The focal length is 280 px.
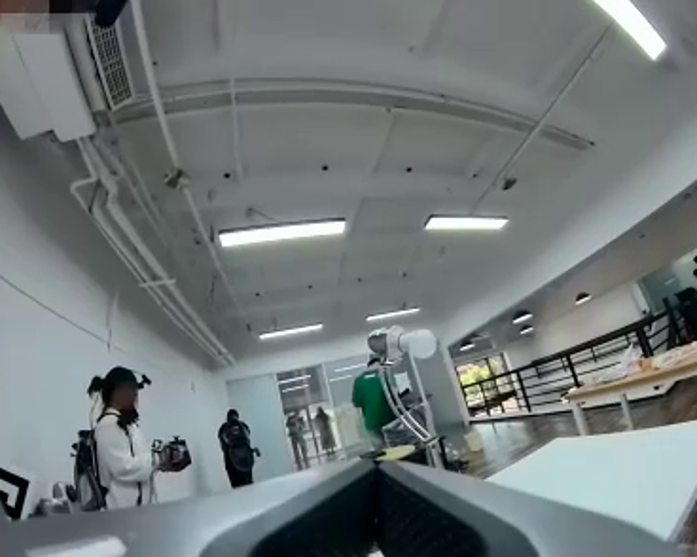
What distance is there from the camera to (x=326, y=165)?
3164 millimetres

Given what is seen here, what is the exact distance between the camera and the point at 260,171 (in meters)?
3.01

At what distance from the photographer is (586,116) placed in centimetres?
258.7

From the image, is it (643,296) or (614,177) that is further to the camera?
(643,296)

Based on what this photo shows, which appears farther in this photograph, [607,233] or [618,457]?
[607,233]

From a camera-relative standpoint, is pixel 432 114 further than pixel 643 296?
No

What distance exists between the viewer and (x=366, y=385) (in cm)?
300.9

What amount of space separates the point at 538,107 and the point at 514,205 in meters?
1.94

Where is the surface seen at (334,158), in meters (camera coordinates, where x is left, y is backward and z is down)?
(0.169, -3.083, -1.327)

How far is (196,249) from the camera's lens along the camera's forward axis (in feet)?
12.64

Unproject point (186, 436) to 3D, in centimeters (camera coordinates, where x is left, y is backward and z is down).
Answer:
(236.2, -339.0, 214.8)

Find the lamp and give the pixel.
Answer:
(421,343)

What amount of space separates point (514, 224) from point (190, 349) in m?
6.22

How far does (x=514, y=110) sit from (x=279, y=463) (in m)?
6.82

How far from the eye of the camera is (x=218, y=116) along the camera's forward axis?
90.92 inches

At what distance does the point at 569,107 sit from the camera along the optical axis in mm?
2495

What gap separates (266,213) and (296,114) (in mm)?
1405

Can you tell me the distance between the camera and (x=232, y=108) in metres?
1.99
